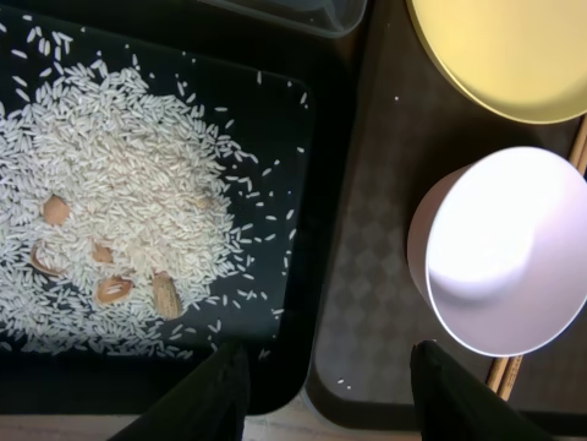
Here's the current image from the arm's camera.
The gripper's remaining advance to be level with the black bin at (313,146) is 15.4 cm.
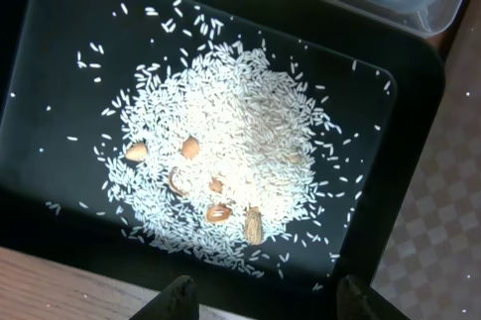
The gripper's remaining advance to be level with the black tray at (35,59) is 15.0 cm.
